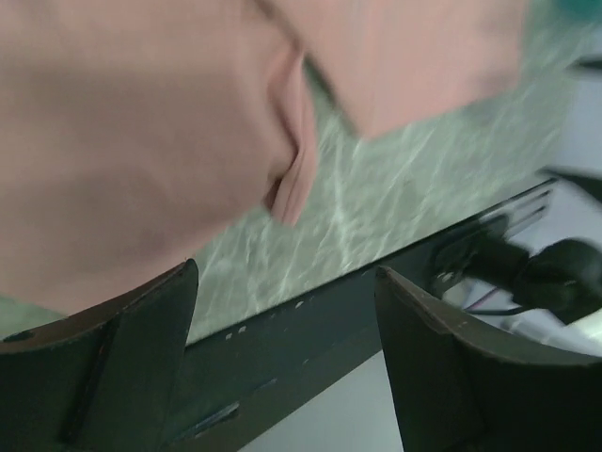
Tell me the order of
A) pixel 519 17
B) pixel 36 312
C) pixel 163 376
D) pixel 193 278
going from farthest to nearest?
pixel 519 17
pixel 36 312
pixel 193 278
pixel 163 376

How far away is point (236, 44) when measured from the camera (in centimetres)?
18.7

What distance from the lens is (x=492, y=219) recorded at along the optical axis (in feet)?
1.635

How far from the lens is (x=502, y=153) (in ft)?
1.505

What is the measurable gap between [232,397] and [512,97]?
0.431 metres

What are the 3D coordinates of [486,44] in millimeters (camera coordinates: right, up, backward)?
(177, 174, -345)

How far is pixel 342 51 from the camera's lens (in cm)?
23.4

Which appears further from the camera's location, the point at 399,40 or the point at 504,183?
the point at 504,183

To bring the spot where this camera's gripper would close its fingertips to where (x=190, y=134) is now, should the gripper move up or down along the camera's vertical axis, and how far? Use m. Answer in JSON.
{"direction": "up", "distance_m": 0.066}

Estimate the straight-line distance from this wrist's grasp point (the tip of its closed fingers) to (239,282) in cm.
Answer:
10.4

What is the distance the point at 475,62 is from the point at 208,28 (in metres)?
0.274

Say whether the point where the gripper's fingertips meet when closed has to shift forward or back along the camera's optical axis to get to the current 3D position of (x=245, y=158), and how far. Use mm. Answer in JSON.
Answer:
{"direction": "forward", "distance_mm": 66}

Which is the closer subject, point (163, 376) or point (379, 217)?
point (163, 376)

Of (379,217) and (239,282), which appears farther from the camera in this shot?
(379,217)

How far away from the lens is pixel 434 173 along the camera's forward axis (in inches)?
14.31

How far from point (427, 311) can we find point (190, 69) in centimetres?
15.4

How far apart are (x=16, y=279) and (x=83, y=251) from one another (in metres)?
0.028

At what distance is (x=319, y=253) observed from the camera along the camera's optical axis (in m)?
0.289

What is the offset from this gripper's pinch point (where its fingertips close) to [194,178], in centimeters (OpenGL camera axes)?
(-5.1, 4.5, -4.9)

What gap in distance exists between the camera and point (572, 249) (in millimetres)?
396

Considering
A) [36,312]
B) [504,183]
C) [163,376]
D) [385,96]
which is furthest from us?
[504,183]

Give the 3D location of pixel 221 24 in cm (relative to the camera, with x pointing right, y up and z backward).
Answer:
(-3.8, 10.0, -17.9)

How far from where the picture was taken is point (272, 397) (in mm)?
307

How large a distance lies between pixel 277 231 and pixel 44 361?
0.194m

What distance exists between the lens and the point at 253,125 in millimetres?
211

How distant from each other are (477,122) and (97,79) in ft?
1.186

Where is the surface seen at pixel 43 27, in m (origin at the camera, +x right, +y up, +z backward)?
(-0.096, 0.075, -0.137)
